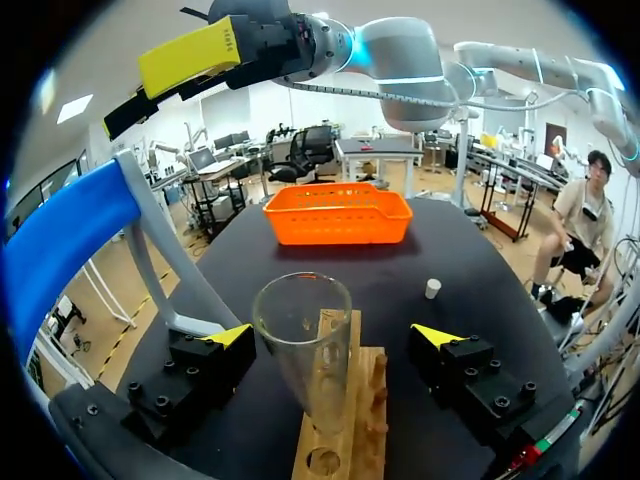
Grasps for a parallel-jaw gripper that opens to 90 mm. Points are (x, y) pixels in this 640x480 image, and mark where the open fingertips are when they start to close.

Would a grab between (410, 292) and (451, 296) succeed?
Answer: Yes

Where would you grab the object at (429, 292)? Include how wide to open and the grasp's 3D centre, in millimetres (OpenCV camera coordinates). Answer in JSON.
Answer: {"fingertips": [[418, 289], [443, 297]], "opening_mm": 42, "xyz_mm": [155, 67, 296]}

